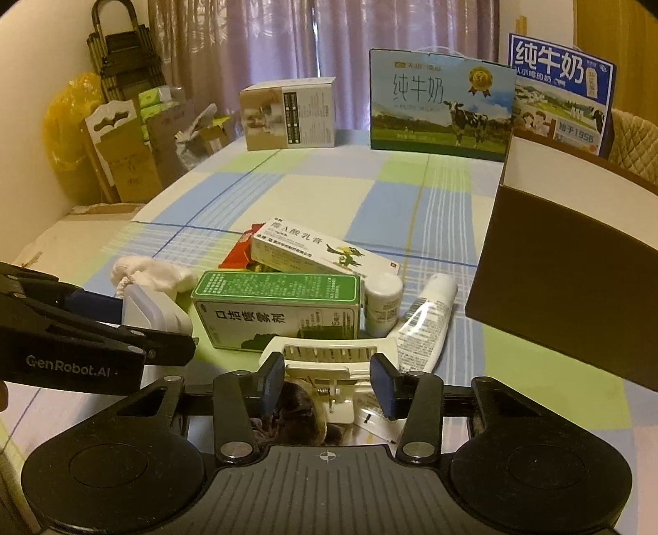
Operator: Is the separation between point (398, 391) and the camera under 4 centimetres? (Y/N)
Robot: N
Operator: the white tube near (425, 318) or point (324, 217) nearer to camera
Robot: the white tube near (425, 318)
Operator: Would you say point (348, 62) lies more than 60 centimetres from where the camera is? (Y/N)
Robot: Y
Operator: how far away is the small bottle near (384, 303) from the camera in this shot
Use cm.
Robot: 21.2 centimetres
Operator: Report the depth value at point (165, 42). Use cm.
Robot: 133.9 centimetres
